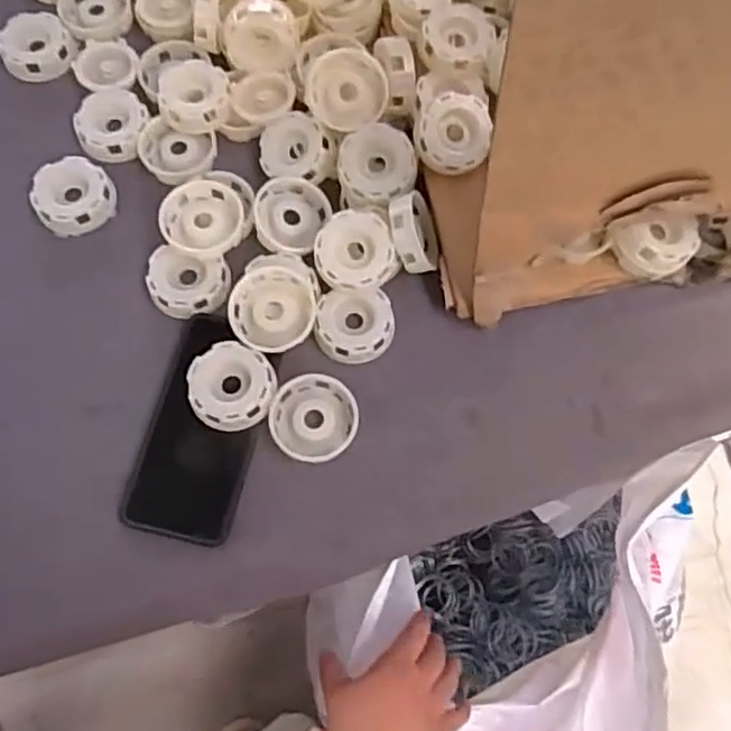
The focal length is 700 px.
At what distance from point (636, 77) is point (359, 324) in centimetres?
26.8

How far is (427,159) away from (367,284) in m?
0.109

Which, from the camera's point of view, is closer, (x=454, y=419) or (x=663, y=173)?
(x=663, y=173)

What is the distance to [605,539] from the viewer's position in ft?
2.274

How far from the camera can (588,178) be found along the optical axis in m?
0.409

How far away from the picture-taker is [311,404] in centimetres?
51.0

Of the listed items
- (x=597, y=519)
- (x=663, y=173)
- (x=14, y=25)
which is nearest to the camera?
(x=663, y=173)

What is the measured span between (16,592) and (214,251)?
10.70 inches

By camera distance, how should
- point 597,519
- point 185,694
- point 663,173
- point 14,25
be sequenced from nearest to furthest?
1. point 663,173
2. point 14,25
3. point 597,519
4. point 185,694

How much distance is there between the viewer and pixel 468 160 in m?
0.528

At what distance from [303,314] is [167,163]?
18.7cm

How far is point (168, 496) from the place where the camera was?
0.495 metres

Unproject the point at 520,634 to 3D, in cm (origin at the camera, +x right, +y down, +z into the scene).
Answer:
(14.8, 25.4, 68.1)

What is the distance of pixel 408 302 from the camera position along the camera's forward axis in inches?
21.20

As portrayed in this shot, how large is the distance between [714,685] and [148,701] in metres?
0.782

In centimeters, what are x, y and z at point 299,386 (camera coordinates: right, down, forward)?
(-4.8, 1.4, 52.0)

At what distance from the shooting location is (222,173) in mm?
555

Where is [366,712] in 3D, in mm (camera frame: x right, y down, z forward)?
(1, 225, 473)

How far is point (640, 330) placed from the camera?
54.2cm

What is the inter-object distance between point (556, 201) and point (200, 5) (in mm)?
350

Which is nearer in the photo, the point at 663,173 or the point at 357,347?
the point at 663,173

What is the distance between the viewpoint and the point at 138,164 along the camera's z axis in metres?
0.575

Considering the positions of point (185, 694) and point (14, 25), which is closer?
point (14, 25)
